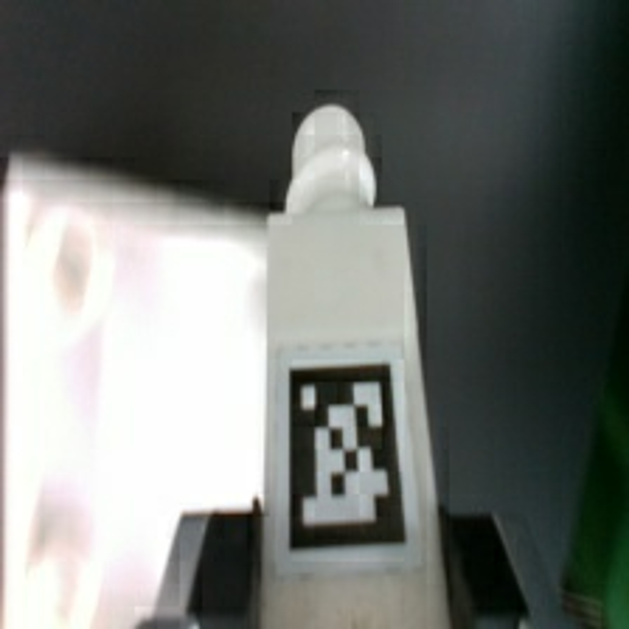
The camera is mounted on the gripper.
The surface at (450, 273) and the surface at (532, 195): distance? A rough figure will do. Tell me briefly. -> Approximately 0.05 m.
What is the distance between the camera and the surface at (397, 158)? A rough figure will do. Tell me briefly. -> Around 0.26 m.
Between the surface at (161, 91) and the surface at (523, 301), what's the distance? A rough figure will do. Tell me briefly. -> I'd say 0.22 m.
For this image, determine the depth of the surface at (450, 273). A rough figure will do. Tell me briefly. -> The depth is 0.27 m.
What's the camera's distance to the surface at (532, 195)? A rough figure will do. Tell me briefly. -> Estimated at 0.27 m.
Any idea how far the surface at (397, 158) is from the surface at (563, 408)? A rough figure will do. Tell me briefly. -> 0.15 m or so.
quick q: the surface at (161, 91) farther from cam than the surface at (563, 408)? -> No
